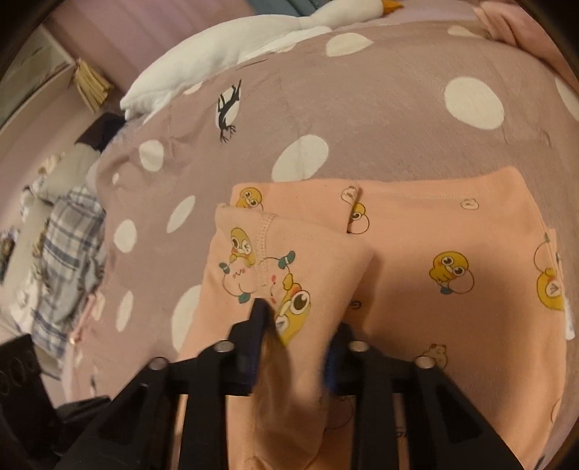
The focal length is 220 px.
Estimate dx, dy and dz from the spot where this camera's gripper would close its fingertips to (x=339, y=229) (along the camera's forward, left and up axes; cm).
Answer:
(0.2, -2.9, 4.8)

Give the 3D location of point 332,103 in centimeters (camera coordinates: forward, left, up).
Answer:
(20.5, -4.8, 16.0)

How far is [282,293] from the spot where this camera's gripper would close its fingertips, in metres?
0.03

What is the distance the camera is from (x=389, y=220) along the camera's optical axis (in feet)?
0.42

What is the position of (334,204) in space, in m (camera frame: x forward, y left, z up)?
(0.133, -0.028, 0.027)

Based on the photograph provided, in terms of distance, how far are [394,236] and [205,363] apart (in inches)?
4.53

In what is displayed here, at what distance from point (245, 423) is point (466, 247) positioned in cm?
15.3

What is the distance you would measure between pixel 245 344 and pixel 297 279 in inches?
1.53

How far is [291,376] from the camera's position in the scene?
8.8cm

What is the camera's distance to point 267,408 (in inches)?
3.50

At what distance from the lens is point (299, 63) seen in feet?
0.73

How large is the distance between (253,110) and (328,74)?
0.11m

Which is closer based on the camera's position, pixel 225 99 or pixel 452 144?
pixel 452 144

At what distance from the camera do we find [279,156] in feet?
0.78

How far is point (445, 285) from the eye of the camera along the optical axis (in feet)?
0.30

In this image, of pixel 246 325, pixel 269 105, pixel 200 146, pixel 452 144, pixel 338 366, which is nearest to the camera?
pixel 338 366

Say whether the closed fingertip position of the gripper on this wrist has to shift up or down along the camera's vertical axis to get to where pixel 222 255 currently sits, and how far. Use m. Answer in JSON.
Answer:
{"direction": "up", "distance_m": 0.032}

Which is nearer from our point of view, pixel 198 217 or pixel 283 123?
pixel 283 123

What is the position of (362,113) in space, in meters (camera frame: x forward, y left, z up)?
(0.189, -0.075, 0.138)

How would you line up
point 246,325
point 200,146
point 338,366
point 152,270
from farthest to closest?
1. point 200,146
2. point 152,270
3. point 246,325
4. point 338,366

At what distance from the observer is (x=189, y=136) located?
0.34 metres

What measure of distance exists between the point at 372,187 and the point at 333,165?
0.06 meters

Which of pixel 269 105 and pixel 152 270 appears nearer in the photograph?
pixel 269 105

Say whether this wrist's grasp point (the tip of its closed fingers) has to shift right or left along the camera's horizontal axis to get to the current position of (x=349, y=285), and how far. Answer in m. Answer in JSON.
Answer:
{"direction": "right", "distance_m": 0.026}

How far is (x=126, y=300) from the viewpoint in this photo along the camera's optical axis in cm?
28.7

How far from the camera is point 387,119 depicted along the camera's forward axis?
6.89 inches

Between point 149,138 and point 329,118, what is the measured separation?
36.2cm
